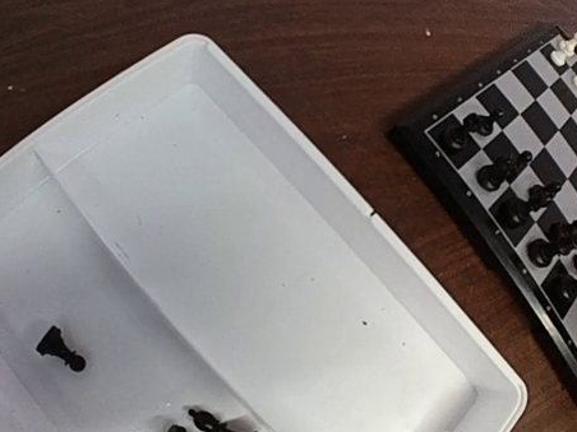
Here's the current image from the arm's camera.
Find the distance between the point at column 243, row 142 and the camera. A rough figure will do. Answer: 24 cm
Give the pixel coordinates of the white tray. Answer: column 258, row 213
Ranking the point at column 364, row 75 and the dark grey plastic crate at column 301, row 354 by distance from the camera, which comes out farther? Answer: not in view
The point at column 328, row 184 is how far from the point at column 548, row 198? A rough figure will do. Answer: 17 cm
